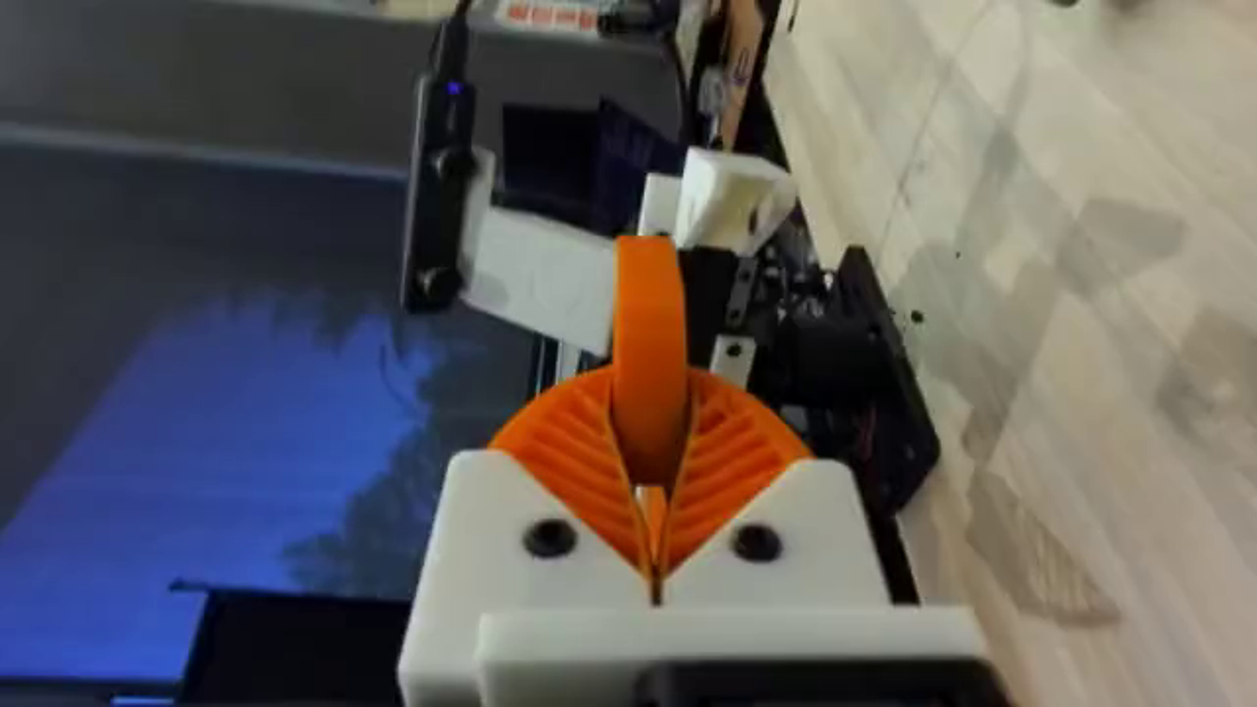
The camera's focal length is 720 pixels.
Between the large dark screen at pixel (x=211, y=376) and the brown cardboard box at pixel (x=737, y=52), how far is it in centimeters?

226.3cm

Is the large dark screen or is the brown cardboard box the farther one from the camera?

The large dark screen

